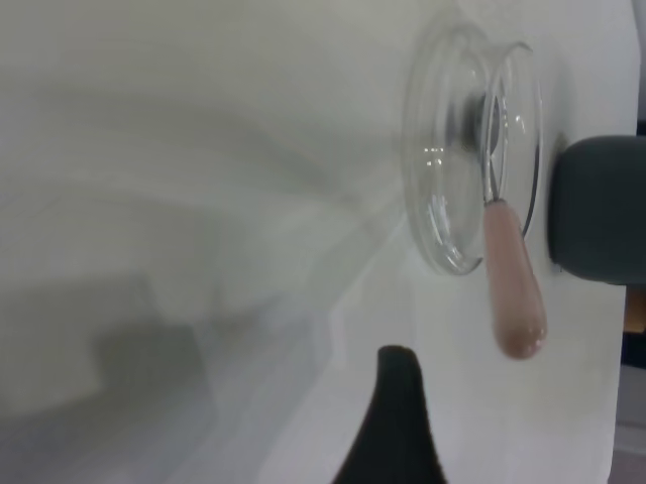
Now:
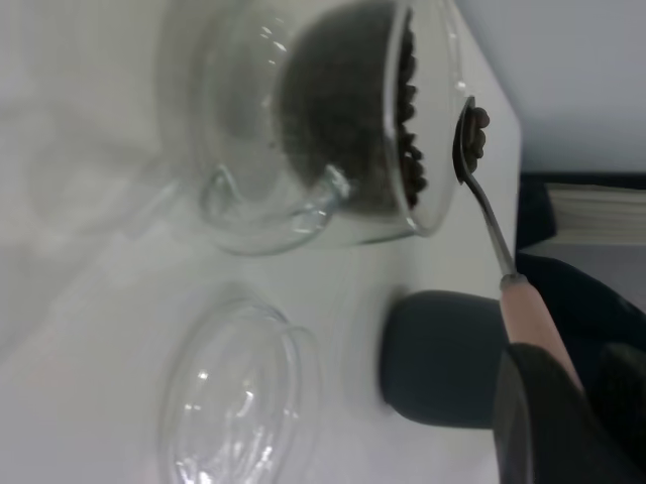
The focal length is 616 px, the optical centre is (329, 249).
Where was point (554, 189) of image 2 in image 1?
out of view
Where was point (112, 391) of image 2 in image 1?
[372, 43]
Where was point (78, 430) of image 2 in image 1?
[347, 63]
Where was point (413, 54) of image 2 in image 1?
out of view
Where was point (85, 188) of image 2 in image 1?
out of view
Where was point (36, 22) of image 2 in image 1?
out of view
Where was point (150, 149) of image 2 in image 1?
out of view
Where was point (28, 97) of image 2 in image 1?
out of view
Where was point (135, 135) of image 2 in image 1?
out of view
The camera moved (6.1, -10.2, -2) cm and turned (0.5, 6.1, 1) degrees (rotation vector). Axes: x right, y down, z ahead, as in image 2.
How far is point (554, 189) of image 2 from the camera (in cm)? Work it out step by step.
In image 1: out of view, so can't triangulate
Depth ≈ 142.4 cm
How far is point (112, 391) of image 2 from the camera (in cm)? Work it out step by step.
In image 1: (372, 43)
Lens distortion: small
With the camera's turn undone = (372, 43) rotated by (-0.5, -6.1, -1) degrees = (303, 49)
Shift in y = 49 − 391 = -342 px
Pixels from centre = 49 − 249 = -200 px
Depth = (focal length × move down − pixels from centre × move ahead) / shift = (616 × (-10.2) − (-200) × (-2)) / (-342) = (-6283.2 − 400) / (-342) = -6683.2 / (-342) = 19.5 cm
